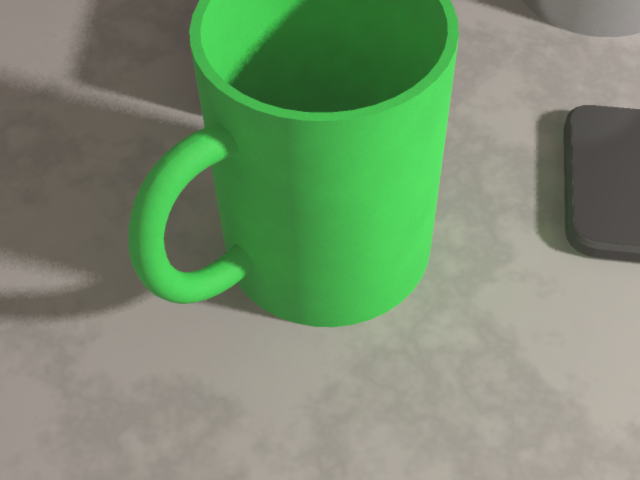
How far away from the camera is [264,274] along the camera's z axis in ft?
0.964

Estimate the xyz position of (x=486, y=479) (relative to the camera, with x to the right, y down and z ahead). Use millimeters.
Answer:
(50, 73, 274)

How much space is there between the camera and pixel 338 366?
0.980 feet

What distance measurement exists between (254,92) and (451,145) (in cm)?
9.1

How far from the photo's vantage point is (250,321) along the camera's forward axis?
310mm

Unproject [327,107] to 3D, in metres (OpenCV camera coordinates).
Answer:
(0.003, -0.047, 0.324)

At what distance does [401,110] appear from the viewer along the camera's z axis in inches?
9.20

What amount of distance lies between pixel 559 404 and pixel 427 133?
102 mm

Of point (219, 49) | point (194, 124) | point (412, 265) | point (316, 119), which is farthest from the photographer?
point (194, 124)

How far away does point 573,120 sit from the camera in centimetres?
35.3

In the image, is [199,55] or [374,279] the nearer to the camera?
[199,55]

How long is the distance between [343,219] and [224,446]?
0.269 ft

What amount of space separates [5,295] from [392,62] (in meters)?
0.156

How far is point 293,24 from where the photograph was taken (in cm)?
29.2

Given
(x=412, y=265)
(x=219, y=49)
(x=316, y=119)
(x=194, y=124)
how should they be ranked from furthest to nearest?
1. (x=194, y=124)
2. (x=412, y=265)
3. (x=219, y=49)
4. (x=316, y=119)

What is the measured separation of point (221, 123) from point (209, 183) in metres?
0.101

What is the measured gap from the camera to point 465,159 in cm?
35.2

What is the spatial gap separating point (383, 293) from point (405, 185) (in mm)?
52

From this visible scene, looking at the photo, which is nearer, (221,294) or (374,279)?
(374,279)

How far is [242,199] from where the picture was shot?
10.57 inches

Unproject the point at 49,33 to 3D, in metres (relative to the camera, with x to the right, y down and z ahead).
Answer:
(-0.120, -0.092, 0.402)

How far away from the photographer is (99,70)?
1.270 feet

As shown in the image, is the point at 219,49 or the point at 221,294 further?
the point at 221,294
